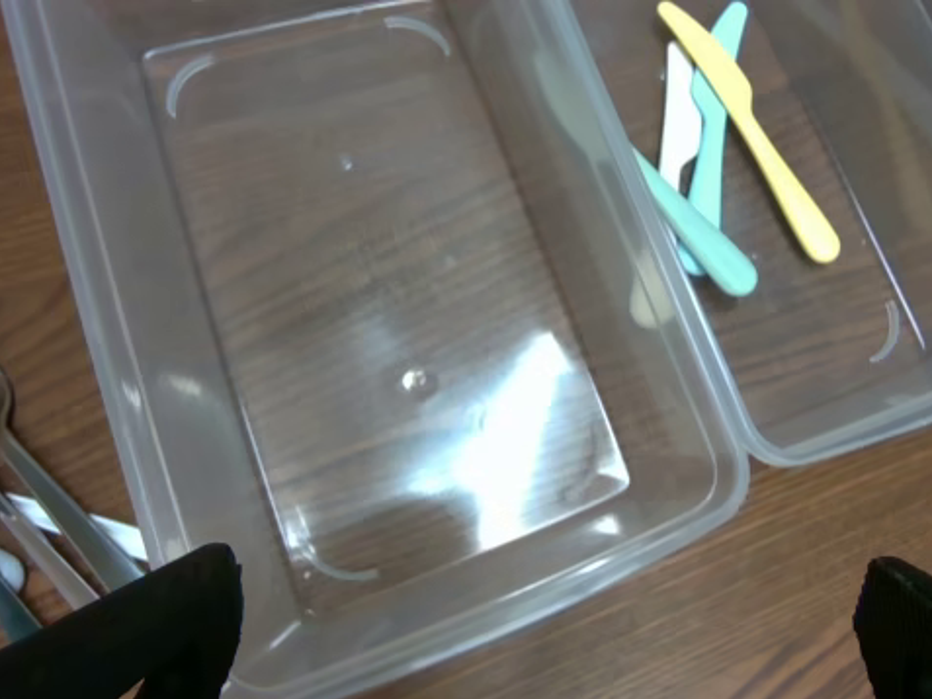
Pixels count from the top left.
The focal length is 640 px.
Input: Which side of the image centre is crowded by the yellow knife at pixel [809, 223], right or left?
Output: Right.
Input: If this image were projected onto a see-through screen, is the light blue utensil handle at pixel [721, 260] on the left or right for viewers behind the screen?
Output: Left.
